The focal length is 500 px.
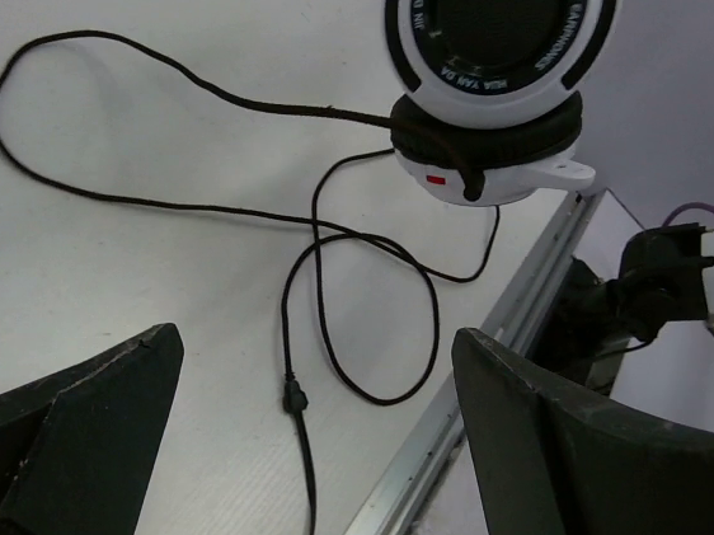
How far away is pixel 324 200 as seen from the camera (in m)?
0.452

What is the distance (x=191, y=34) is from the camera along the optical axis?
0.458 m

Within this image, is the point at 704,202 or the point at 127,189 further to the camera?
the point at 704,202

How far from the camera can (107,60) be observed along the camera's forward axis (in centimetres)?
39.5

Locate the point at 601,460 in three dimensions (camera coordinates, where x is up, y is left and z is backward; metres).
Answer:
(-0.026, -0.033, -0.068)

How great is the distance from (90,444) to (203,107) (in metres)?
0.383

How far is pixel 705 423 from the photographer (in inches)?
24.45

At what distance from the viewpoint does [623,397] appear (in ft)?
1.834

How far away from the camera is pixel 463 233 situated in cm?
53.7

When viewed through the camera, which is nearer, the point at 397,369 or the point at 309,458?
the point at 309,458

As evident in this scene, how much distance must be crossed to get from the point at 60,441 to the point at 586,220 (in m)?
0.715

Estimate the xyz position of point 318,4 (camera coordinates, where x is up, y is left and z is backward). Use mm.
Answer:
(308, 46, -589)

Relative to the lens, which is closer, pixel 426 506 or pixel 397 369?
pixel 426 506

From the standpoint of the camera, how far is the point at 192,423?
305 millimetres

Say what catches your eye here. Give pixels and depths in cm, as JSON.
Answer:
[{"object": "ear cups", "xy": [494, 61], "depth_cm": 20.7}, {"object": "inline joint", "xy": [294, 398], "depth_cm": 34.2}]

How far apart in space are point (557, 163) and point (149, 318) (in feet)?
0.850

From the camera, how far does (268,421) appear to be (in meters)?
0.332

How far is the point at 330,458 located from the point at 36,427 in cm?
29.0
